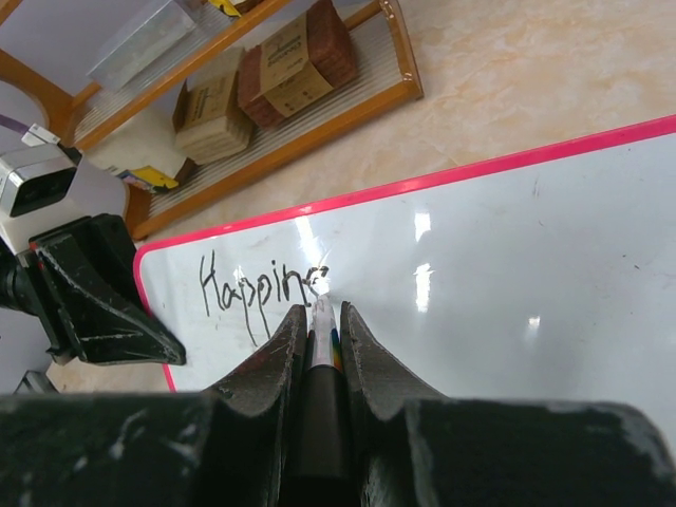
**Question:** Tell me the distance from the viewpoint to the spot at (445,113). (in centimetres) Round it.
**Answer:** 43 centimetres

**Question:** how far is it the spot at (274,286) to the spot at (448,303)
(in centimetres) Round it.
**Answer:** 10 centimetres

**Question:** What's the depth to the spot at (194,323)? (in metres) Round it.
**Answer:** 0.29 metres

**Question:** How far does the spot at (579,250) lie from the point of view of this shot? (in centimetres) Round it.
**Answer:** 16 centimetres

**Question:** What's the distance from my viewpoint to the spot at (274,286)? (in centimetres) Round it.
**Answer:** 24 centimetres

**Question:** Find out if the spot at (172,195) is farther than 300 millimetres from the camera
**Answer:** Yes

